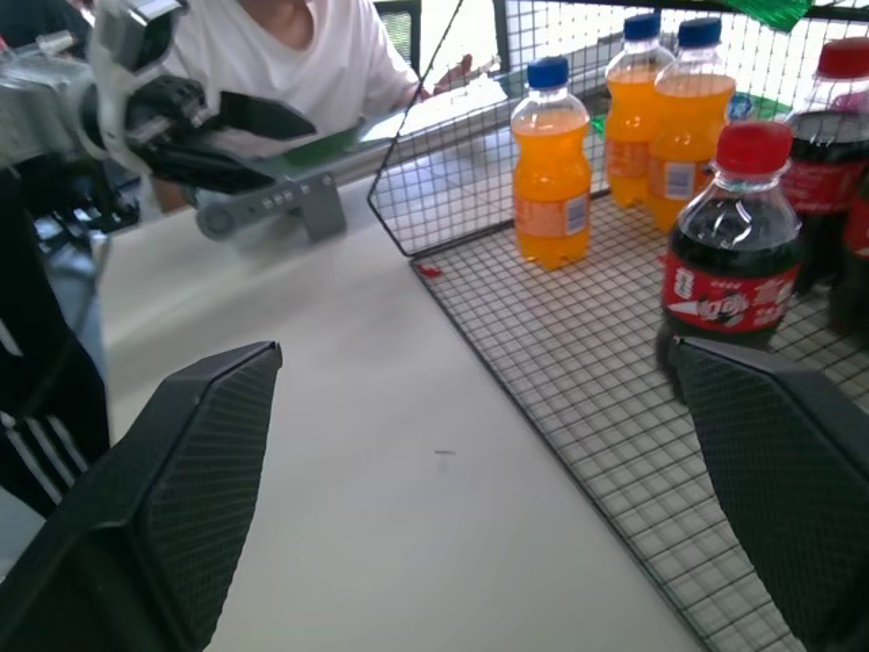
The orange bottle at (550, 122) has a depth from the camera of 38.5 cm.
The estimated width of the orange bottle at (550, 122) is 5.2 cm.
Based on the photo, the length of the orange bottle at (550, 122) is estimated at 16.0 cm.
